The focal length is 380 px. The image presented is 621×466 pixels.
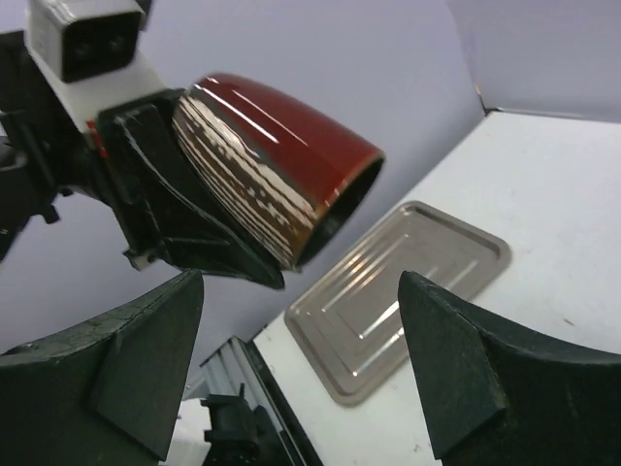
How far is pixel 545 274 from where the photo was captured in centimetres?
51.1

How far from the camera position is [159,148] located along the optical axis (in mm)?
204

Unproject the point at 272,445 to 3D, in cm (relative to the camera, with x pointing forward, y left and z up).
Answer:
(52.3, 5.0, -29.4)

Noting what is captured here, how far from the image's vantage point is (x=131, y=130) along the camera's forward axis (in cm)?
19.7

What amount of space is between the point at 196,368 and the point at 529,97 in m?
0.858

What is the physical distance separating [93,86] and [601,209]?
2.048ft

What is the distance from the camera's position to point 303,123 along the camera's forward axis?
0.526 feet

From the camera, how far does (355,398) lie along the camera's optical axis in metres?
0.534

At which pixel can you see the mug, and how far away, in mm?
(282, 165), 153 mm

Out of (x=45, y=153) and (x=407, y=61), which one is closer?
(x=45, y=153)

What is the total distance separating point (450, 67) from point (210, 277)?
649 millimetres

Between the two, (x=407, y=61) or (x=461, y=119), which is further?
(x=461, y=119)

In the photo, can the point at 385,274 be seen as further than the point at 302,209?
Yes

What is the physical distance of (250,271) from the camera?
0.222 meters

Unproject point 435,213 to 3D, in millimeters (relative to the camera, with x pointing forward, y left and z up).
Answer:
(700, -232, 34)

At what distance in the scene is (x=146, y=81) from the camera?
0.225 meters

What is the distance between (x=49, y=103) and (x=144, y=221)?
0.326 ft

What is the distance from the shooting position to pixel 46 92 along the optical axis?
0.779 feet
